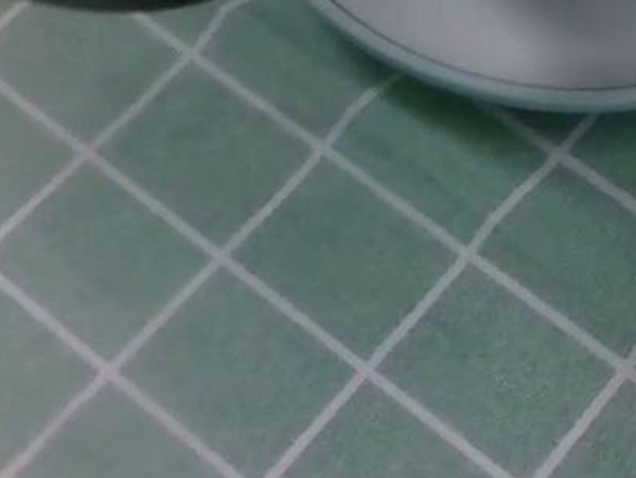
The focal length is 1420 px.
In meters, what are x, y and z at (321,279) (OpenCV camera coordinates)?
(0.001, 0.010, 0.357)

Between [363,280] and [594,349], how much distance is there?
0.195 ft

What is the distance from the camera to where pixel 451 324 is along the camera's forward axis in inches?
13.72

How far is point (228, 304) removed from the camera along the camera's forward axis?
35.6 cm

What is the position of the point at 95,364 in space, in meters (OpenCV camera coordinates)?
(-0.054, 0.030, 0.351)

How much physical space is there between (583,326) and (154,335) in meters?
0.10

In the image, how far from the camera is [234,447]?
339 millimetres

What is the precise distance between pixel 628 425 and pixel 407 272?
6.6 centimetres

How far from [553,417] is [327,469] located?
0.06 m

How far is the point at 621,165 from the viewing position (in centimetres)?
36.5

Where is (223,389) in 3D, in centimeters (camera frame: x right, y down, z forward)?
(-2.2, 3.6, 34.6)

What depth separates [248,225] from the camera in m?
0.36

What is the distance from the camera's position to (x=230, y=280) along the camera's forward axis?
0.36 meters

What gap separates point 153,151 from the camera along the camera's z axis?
1.238 feet

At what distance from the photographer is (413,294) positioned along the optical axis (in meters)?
0.35

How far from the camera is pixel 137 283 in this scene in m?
0.36

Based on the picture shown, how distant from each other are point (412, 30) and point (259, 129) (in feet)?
0.16

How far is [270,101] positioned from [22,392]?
0.10m
